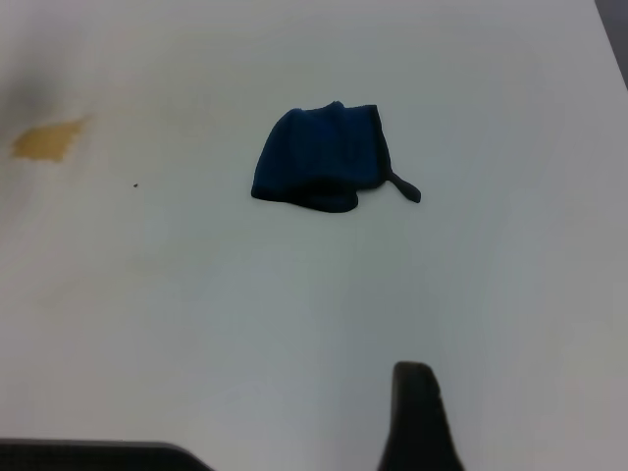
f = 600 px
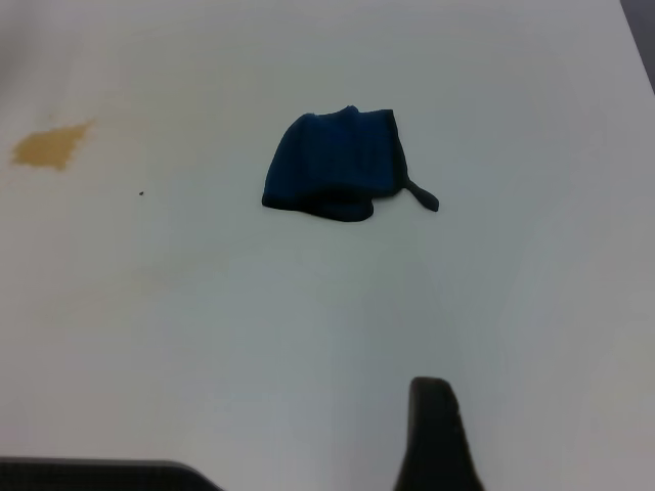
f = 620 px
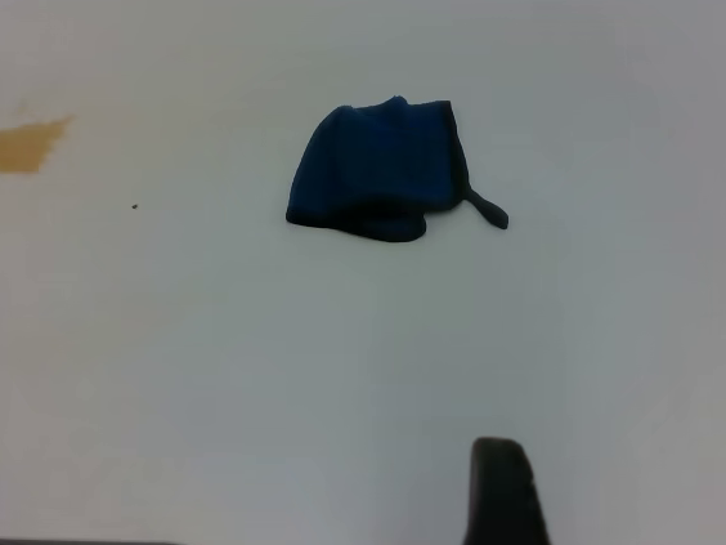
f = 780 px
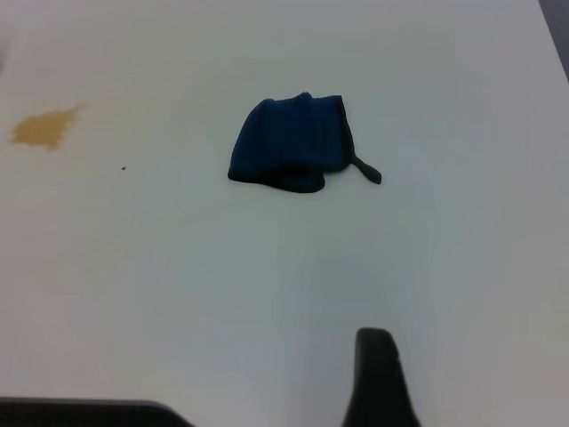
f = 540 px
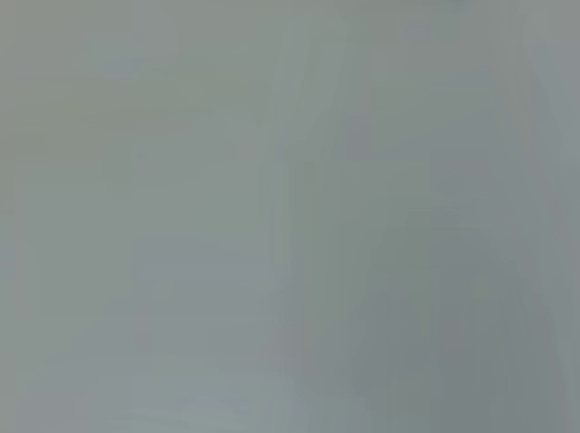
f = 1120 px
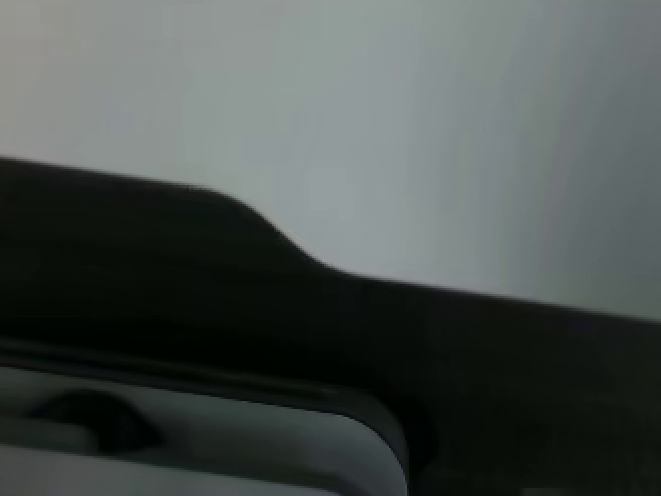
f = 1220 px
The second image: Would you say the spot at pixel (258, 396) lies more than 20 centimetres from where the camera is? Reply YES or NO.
YES
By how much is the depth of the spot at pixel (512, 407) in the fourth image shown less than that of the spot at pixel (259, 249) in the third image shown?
11.3 centimetres
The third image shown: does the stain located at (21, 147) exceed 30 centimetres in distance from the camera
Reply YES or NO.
YES
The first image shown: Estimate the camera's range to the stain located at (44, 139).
About 62.0 centimetres
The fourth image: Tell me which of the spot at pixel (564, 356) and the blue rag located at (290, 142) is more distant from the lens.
The blue rag located at (290, 142)
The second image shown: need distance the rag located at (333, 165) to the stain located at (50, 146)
About 28.0 centimetres
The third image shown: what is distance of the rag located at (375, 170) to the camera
About 59.6 centimetres
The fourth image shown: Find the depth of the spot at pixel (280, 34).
About 70.8 centimetres
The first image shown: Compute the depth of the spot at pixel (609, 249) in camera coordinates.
About 55.1 centimetres
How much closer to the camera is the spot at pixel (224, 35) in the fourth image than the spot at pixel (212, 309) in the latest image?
49.8 centimetres
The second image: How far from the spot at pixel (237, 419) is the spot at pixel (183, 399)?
About 4.6 centimetres
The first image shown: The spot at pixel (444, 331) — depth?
About 50.8 centimetres
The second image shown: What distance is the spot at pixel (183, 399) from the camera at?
About 48.5 centimetres
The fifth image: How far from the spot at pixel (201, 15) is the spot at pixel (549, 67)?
About 16.8 centimetres
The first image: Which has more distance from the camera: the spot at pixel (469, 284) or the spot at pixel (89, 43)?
The spot at pixel (89, 43)
